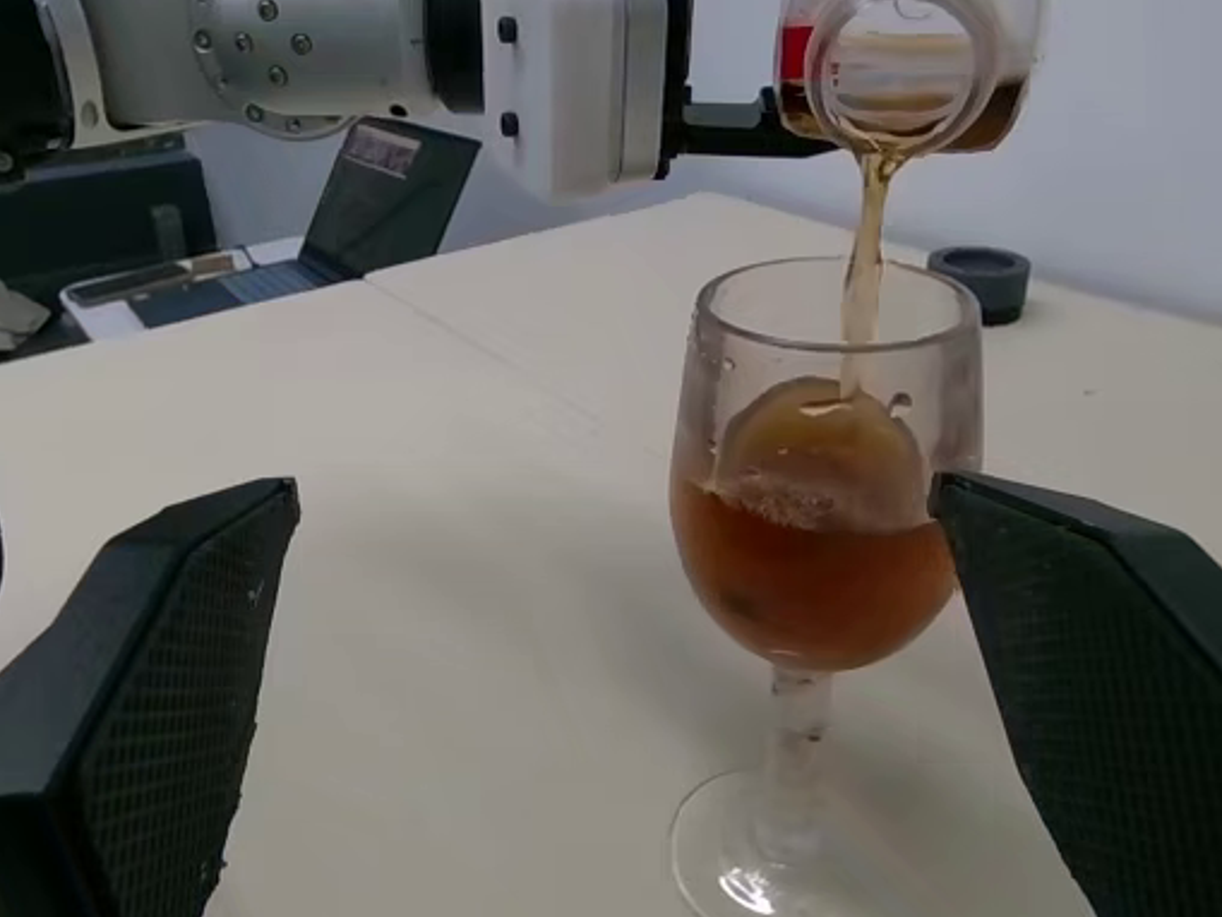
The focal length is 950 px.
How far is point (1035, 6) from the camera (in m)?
0.195
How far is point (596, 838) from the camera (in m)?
0.277
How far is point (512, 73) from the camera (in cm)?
20.5
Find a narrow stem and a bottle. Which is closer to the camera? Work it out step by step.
Narrow stem: pixel (786, 824), depth ≈ 27.5 cm
Bottle: pixel (908, 46), depth ≈ 18.9 cm
Compare the depths: 18.9 < 27.5
Closer: bottle
